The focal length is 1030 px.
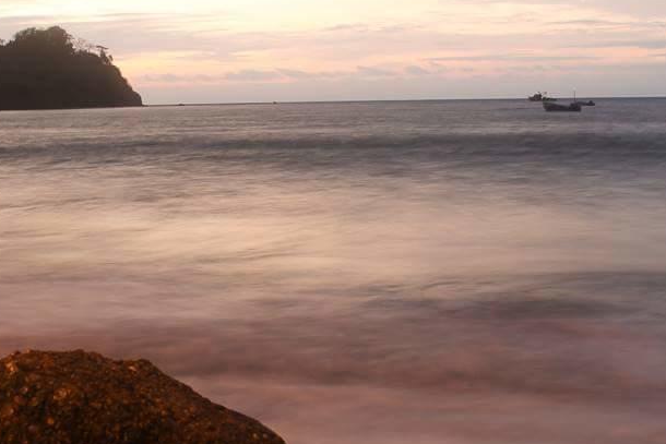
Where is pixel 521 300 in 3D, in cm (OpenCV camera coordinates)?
(157, 66, 866)

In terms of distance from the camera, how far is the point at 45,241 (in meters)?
13.2

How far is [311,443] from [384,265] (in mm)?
6084

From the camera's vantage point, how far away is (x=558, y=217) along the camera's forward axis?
52.4 feet

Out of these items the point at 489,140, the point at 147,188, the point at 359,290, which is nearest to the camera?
the point at 359,290

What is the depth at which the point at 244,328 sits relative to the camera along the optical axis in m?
7.49

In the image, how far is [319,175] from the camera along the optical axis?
90.5ft

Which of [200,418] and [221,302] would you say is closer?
[200,418]

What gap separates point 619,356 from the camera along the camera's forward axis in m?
6.62

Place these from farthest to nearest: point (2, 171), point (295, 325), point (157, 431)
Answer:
point (2, 171), point (295, 325), point (157, 431)

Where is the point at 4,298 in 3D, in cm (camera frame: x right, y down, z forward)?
(-283, 66, 882)

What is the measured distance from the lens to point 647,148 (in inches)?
1311

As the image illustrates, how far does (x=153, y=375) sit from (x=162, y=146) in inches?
1638

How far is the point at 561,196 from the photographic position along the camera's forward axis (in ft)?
64.4

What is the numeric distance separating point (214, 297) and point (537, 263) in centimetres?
380

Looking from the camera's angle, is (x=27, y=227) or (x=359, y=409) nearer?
(x=359, y=409)

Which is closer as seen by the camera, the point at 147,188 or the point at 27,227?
the point at 27,227

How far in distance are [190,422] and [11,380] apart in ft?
2.09

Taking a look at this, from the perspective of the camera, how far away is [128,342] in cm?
721

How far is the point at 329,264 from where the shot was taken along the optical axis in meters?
11.0

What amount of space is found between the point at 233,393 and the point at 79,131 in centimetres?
6270

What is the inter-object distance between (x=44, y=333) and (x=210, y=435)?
4254mm

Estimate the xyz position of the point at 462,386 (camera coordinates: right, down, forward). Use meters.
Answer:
(0.74, 0.95, 5.96)
